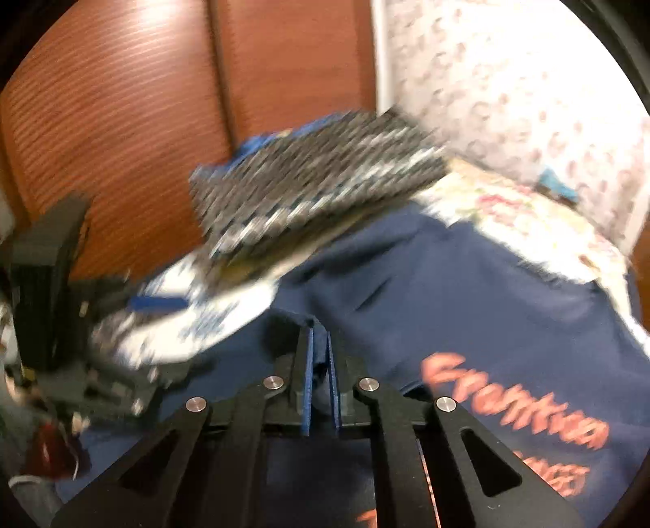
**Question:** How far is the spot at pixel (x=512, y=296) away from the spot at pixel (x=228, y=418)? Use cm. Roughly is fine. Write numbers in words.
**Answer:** Twenty-four centimetres

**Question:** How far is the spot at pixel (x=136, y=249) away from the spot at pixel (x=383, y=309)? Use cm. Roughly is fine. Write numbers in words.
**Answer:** Seventy-five centimetres

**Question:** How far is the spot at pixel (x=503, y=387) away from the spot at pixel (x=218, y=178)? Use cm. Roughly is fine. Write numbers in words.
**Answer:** Thirty-three centimetres

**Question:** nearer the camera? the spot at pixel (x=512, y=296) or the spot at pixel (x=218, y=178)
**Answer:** The spot at pixel (x=512, y=296)

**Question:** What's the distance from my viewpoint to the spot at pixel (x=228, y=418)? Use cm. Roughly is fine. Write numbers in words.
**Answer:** Six centimetres

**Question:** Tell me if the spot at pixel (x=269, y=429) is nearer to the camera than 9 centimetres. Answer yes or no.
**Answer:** Yes

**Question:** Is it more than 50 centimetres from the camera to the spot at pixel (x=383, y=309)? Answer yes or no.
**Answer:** No

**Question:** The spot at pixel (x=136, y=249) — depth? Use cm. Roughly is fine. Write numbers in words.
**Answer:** Sixty-one centimetres

